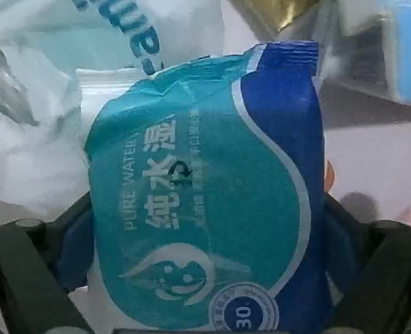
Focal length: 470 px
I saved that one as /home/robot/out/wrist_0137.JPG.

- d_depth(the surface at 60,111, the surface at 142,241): 7.7 cm
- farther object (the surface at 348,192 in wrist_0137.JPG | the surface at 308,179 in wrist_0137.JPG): the surface at 348,192 in wrist_0137.JPG
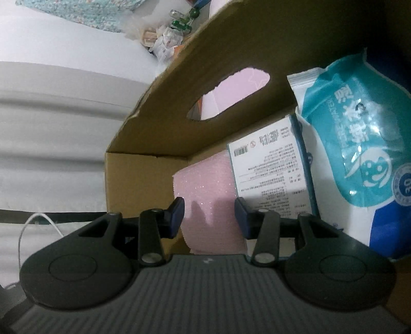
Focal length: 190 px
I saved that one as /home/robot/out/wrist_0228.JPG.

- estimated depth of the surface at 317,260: 4.9 cm
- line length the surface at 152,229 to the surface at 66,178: 135.8 cm
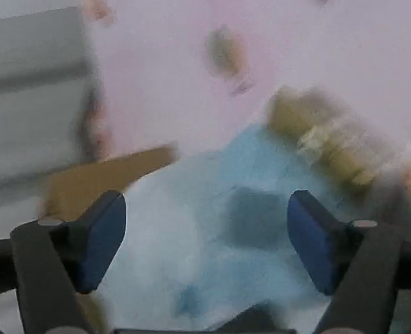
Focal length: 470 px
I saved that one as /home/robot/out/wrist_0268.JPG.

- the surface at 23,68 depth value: 184.8 cm
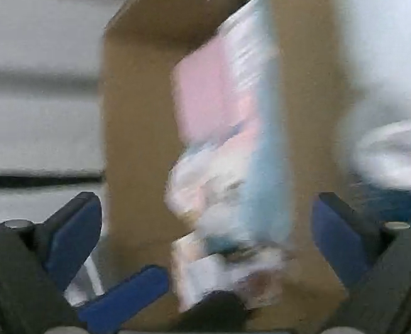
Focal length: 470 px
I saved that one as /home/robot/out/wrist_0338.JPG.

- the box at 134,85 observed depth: 51.3 cm
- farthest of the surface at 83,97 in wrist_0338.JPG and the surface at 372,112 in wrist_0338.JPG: the surface at 83,97 in wrist_0338.JPG
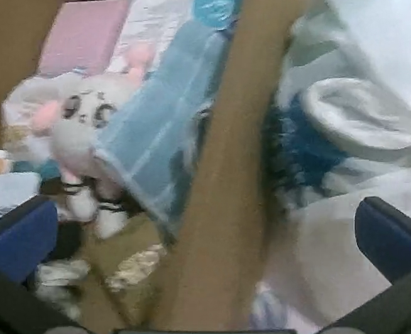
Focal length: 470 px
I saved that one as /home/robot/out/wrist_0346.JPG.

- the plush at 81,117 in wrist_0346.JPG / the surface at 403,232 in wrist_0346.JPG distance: 28.0 cm
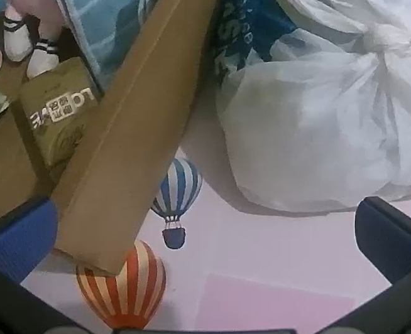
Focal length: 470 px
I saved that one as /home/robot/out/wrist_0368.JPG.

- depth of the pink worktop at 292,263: 28.9 cm
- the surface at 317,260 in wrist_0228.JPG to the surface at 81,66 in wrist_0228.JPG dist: 163.3 cm
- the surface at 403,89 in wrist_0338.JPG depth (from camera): 18.8 cm
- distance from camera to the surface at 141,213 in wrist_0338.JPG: 51.0 cm
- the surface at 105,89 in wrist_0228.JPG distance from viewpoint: 128.7 cm
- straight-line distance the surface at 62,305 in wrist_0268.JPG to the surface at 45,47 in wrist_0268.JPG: 199.7 cm
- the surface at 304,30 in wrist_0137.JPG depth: 20.3 cm
